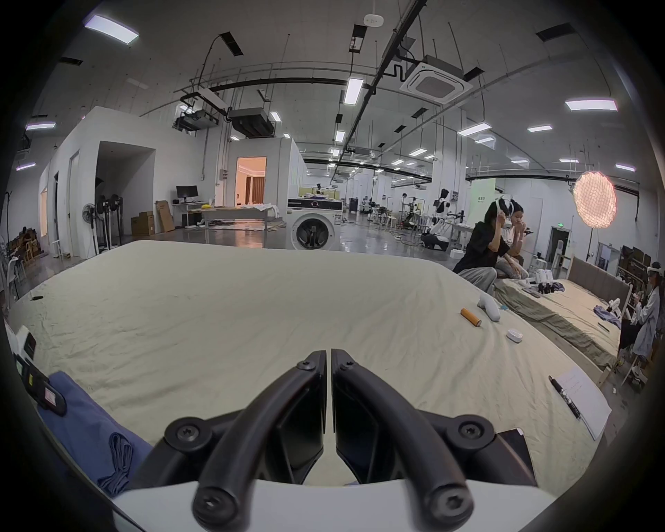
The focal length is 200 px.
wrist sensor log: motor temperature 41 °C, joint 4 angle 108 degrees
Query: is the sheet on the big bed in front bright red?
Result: no, it's a pale cream or light green color.
Query: At what distance from the camera does the point at (421, 324) appear?
Result: It's about 1.4 ft away.
Query: Which is further off, the orange cylinder at (470, 317) or the point at (245, 349)?
Result: That would be the orange cylinder at (470, 317).
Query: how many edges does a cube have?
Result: a cube has 12 edges.
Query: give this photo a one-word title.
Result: workspace
Query: Check whether the distance from the camera to the point at (427, 115) is below 50 ft.
Result: Yes.
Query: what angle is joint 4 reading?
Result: 108 degrees
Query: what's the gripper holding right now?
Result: nothing, it's empty
